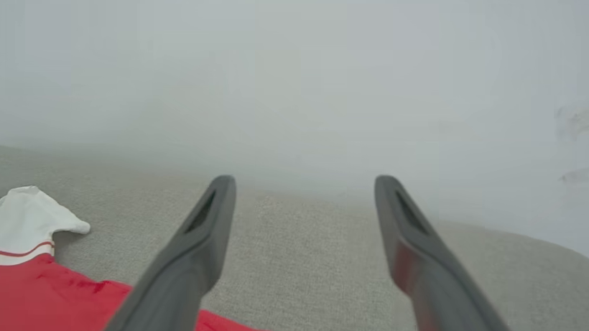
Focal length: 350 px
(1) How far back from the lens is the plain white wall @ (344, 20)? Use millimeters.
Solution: Maybe 508 millimeters.
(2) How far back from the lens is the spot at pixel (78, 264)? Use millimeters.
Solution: Maybe 330 millimeters.
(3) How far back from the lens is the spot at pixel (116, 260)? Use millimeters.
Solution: Maybe 337 millimeters.
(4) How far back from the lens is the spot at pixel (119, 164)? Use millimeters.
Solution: Maybe 745 millimeters.
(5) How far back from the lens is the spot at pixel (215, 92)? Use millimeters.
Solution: Maybe 614 millimeters.
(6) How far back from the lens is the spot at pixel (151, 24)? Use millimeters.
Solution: Maybe 589 millimeters.
